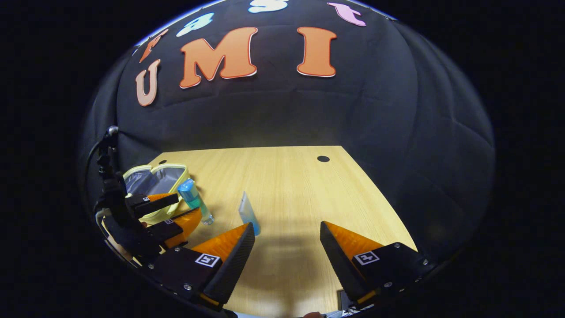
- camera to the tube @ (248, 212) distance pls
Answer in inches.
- Depth: 9.5 in.
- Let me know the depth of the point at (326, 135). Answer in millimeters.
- 647 mm, roughly.
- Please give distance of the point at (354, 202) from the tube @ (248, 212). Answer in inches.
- Around 11.4 in.
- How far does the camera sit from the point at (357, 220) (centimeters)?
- 29.9 cm from the camera.
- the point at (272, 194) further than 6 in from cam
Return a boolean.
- True
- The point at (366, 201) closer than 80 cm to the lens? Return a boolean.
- True
